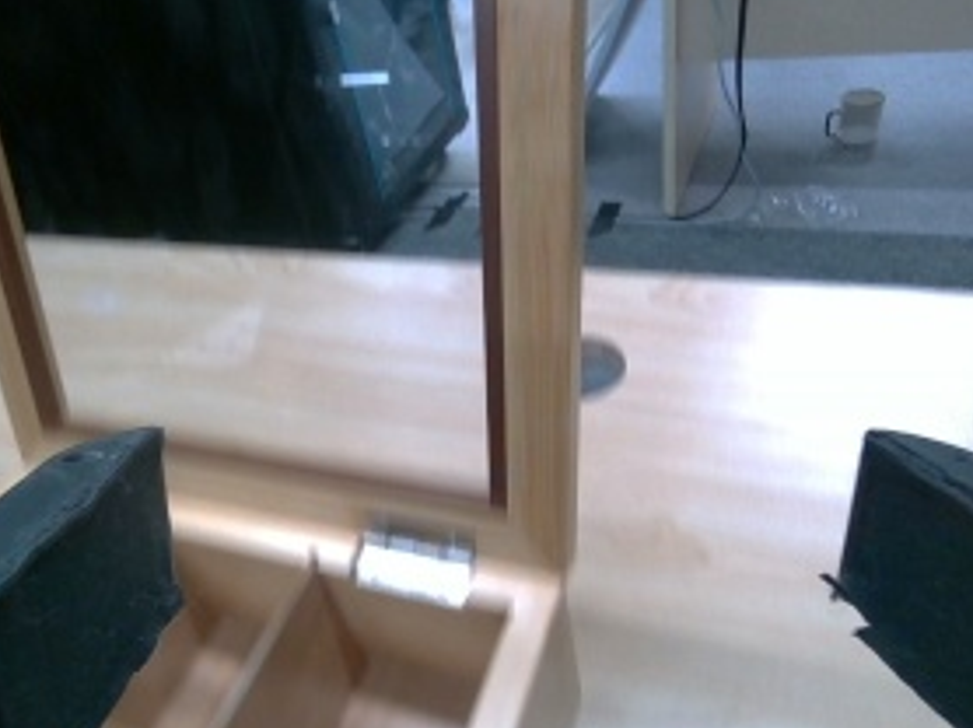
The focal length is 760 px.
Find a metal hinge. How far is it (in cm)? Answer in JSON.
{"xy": [414, 561], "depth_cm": 23.6}
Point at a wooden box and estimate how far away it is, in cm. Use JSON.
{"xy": [344, 705], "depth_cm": 28.0}
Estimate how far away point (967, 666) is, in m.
0.073
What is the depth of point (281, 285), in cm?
25.3
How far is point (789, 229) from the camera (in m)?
1.568
